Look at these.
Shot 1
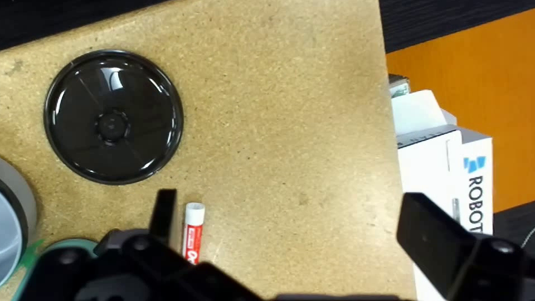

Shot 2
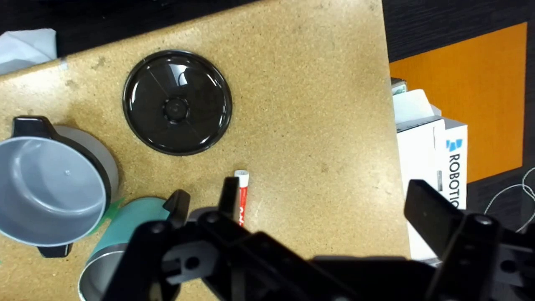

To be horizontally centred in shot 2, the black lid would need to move right.
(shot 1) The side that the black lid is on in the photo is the left.
